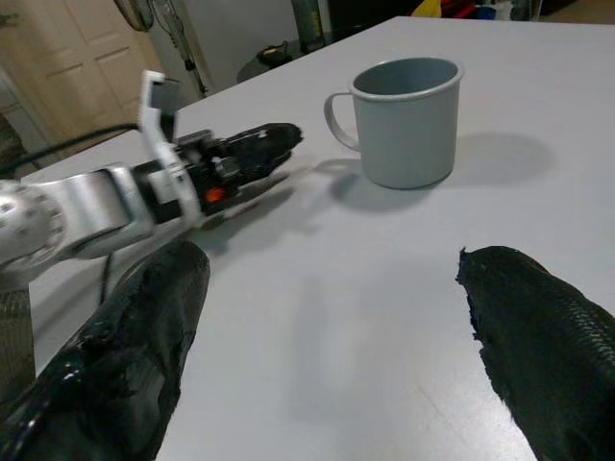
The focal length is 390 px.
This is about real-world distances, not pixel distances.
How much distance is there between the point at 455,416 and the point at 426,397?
0.61 inches

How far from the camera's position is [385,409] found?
0.633 ft

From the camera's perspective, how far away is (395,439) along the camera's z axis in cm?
18.2

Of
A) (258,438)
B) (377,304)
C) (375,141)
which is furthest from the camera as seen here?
(375,141)

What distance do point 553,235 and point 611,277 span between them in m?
0.041

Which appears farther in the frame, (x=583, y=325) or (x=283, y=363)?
(x=283, y=363)

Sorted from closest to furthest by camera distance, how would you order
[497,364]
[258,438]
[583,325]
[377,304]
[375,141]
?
[583,325] < [497,364] < [258,438] < [377,304] < [375,141]

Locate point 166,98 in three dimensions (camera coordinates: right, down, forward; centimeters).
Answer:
(-10.7, -9.9, 29.6)

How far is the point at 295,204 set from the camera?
34.4cm

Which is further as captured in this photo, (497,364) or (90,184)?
(90,184)

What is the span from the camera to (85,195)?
257 millimetres

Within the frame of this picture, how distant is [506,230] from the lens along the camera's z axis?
10.37 inches

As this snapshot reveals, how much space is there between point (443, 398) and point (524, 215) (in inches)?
5.85

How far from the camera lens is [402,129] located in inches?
11.09

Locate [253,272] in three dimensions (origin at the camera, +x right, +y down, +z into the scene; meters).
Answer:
(-0.040, 0.032, 0.287)

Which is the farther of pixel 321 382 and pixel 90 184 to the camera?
pixel 90 184

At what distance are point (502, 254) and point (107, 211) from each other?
0.821 feet

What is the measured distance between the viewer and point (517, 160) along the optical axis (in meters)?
0.319

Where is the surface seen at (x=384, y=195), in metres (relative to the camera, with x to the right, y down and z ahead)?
(0.065, -0.028, 0.325)

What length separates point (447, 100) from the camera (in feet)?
0.899

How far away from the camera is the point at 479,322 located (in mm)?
91

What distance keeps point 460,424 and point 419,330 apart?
5.3 cm

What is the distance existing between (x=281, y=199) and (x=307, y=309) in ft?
0.432
